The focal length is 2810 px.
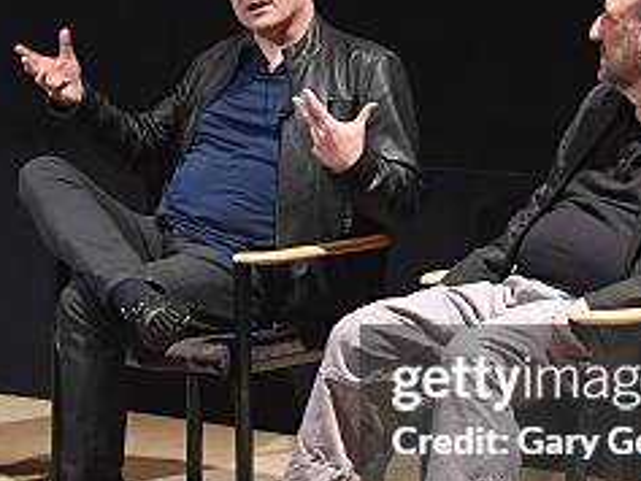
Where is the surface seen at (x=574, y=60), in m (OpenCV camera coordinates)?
(0.53, -0.37, 5.85)

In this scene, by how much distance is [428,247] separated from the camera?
19.8 ft

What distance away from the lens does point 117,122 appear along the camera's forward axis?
5.40 meters

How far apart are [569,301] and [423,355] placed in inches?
10.5

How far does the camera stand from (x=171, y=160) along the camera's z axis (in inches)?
215

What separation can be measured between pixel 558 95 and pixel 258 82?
2.71ft

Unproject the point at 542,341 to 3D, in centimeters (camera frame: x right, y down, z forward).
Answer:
(36, 17, 460)

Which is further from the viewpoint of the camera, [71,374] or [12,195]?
[12,195]

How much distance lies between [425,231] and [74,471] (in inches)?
48.8

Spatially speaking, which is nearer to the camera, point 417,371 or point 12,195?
point 417,371

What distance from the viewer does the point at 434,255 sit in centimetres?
604

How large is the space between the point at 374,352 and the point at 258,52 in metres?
0.86

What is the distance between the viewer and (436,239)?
604 centimetres

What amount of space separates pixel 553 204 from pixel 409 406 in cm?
45

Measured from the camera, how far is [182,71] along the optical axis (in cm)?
647

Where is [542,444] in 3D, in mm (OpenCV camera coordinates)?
(364, 335, 4633)

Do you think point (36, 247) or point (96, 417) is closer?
point (96, 417)

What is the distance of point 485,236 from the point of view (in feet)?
18.5

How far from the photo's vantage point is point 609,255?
15.6 ft

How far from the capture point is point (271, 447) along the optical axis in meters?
6.20

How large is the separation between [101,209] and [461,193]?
105cm
